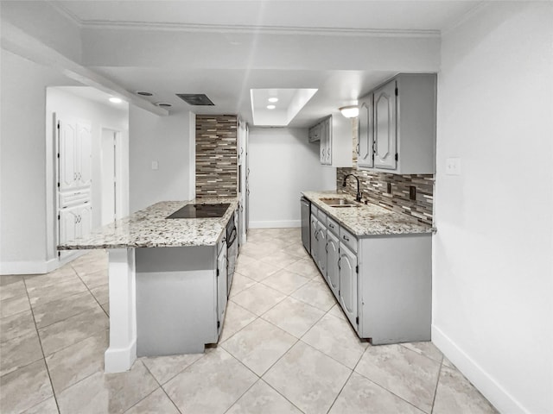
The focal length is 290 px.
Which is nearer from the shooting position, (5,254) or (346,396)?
(346,396)

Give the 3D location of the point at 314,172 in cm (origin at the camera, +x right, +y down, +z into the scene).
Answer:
(82, -75, 638)

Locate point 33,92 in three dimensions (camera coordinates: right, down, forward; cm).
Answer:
(-302, -142, 362)

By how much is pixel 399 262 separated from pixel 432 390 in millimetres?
823

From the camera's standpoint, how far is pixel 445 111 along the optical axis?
2.11 meters

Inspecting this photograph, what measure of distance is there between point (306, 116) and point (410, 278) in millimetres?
2946

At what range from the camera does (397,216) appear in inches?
107

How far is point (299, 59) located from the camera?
2.08 meters

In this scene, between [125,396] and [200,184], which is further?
[200,184]

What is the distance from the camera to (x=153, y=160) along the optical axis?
12.5 feet

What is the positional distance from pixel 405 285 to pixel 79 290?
3342 mm

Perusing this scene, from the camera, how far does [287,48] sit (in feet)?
6.78

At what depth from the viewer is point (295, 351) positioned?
7.04 feet

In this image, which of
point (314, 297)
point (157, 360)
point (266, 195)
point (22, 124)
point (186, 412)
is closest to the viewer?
point (186, 412)

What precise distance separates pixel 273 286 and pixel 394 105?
2210 mm

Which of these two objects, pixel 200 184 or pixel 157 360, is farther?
pixel 200 184

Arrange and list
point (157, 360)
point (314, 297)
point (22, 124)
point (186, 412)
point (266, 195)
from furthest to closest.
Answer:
point (266, 195), point (22, 124), point (314, 297), point (157, 360), point (186, 412)

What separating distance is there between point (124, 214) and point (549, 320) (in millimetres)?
6530

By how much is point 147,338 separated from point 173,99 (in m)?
2.27

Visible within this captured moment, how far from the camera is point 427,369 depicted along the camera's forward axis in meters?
1.94

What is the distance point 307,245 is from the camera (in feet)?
14.5

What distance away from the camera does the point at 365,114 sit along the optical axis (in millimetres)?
2869

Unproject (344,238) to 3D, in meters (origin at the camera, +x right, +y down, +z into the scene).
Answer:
(0.59, 0.27, 2.54)
